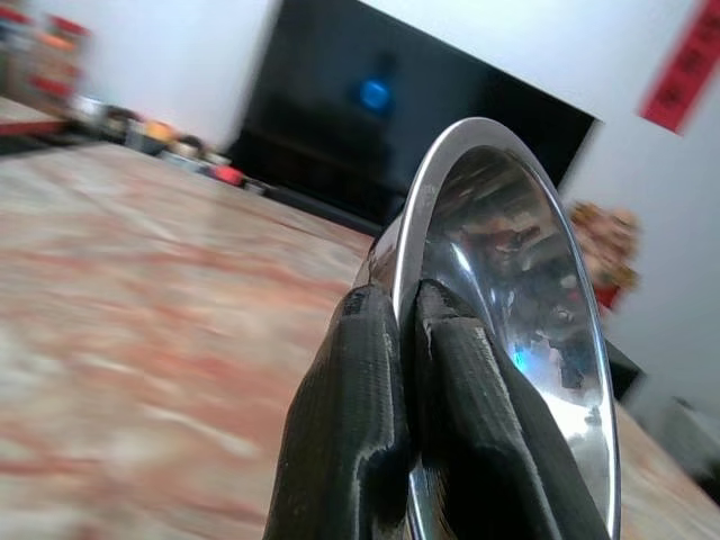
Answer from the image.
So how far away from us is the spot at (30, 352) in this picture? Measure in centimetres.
~32 cm

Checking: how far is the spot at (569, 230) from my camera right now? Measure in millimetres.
~206 mm

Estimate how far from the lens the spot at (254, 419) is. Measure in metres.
~0.34 m

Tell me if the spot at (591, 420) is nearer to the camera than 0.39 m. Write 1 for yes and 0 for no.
1

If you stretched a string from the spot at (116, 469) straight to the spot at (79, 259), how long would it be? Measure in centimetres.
~27 cm

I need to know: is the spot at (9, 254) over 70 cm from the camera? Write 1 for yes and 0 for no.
0

